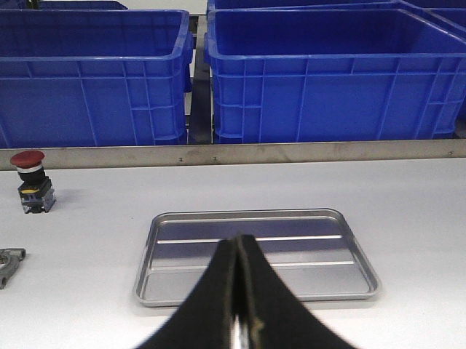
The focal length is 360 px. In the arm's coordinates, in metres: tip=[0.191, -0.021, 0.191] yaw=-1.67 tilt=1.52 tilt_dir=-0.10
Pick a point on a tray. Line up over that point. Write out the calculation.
Tray: at (311, 247)
Where the gripper would land: below the picture
Gap right in the picture ~ 0.087 m
Gap up in the picture ~ 0.243 m
Picture right, in the arm's axes = (cos(yaw), sin(yaw)) = (cos(-1.67), sin(-1.67)) = (-0.099, -0.995)
Picture up, in the arm's axes = (-sin(yaw), cos(yaw)) = (0.995, -0.099)
Move = gap right * picture right + gap up * picture up = 0.087 * (-0.099, -0.995) + 0.243 * (0.995, -0.099) = (0.233, -0.111) m
New position = tip + move = (0.191, -0.021) + (0.233, -0.111) = (0.424, -0.132) m
Distance to move = sqrt(0.233**2 + (-0.111)**2) = 0.258 m
Lined up before the move (within 0.02 m)? 0.258 >= 0.02, so no
